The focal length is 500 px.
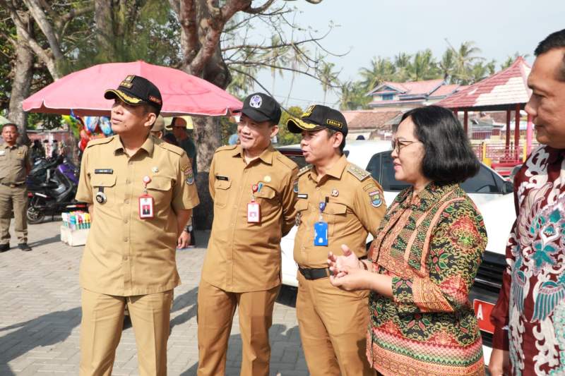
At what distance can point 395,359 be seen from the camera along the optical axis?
1917 millimetres

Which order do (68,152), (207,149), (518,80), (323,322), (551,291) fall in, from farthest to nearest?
(518,80)
(68,152)
(207,149)
(323,322)
(551,291)

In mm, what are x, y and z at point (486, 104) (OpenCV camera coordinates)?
(8387, -3430, 20719)

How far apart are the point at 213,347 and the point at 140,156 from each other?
122 cm

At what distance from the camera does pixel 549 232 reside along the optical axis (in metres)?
1.44

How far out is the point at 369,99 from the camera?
7412 centimetres

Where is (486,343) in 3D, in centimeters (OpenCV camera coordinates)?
(119, 91, 294)

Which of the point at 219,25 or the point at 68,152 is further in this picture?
the point at 68,152

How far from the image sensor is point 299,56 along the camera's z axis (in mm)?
10789

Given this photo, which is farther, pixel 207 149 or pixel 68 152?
pixel 68 152

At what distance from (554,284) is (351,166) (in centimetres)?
166

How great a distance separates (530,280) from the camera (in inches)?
59.1

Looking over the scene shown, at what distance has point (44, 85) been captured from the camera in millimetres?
19891

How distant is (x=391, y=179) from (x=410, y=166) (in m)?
3.46

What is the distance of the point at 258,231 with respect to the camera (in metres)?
3.07

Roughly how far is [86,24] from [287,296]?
13045 millimetres

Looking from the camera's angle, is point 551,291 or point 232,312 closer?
point 551,291

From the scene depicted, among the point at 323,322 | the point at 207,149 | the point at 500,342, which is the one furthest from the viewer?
the point at 207,149

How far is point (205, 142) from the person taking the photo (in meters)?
10.5

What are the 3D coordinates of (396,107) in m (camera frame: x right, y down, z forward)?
(13.89, -9.80, 61.28)

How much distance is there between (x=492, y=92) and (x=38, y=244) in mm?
18633

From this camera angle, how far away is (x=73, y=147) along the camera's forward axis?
16891 millimetres

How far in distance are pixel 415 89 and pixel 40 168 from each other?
177 feet
